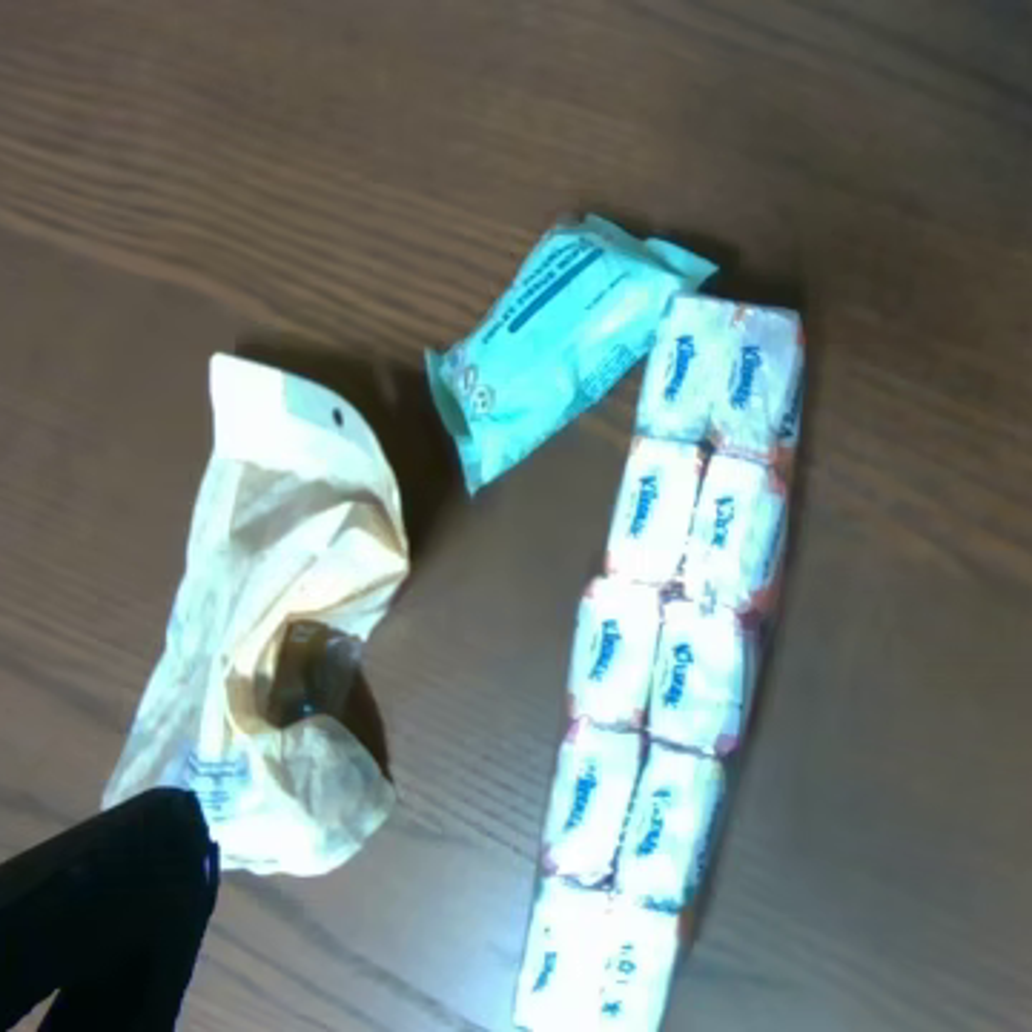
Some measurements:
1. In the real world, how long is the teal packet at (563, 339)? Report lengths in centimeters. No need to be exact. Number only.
11
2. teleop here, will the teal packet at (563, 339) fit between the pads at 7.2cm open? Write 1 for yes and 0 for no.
1
